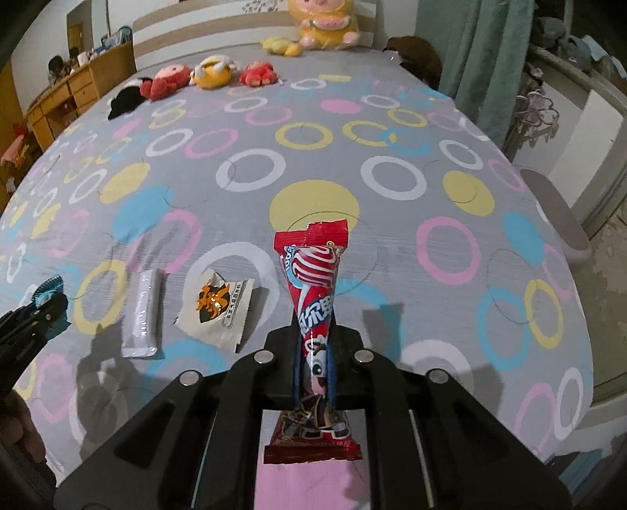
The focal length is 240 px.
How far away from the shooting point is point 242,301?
21.0 cm

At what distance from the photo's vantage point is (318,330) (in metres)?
0.086

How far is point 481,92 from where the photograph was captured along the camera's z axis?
2.111 feet

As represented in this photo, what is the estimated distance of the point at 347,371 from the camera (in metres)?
0.072

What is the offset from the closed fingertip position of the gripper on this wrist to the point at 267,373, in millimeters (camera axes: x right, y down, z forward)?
(-16, 3, -58)

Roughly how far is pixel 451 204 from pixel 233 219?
0.308m

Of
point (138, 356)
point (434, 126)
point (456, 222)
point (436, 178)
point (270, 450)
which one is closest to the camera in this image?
point (270, 450)

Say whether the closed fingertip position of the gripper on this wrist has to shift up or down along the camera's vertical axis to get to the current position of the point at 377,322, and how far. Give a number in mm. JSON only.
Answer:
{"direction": "down", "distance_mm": 30}

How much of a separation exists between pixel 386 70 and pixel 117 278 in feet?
3.680

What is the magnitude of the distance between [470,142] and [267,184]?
0.478 meters

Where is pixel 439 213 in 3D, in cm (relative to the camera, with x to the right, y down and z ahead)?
(17.5, -5.4, 30.3)

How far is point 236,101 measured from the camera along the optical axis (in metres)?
0.511

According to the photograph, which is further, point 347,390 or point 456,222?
point 456,222

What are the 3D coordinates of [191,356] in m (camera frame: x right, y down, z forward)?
(-0.114, 0.098, 0.190)

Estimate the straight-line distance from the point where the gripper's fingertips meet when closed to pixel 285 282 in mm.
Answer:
115

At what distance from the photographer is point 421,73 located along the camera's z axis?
3.175 ft

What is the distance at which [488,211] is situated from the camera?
313mm

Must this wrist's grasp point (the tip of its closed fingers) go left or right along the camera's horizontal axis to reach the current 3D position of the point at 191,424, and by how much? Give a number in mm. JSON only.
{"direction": "left", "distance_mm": 33}

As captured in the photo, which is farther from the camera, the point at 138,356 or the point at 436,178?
the point at 436,178

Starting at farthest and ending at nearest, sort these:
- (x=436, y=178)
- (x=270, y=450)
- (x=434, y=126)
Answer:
(x=434, y=126)
(x=436, y=178)
(x=270, y=450)

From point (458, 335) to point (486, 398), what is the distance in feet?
0.270

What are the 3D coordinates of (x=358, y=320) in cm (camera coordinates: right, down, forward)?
(4.2, 6.5, 22.0)

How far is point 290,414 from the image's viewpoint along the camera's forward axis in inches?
2.72

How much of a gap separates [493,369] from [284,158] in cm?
40.2

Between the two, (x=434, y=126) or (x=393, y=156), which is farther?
(x=434, y=126)

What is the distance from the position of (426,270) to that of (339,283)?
0.103 m

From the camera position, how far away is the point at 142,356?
0.176m
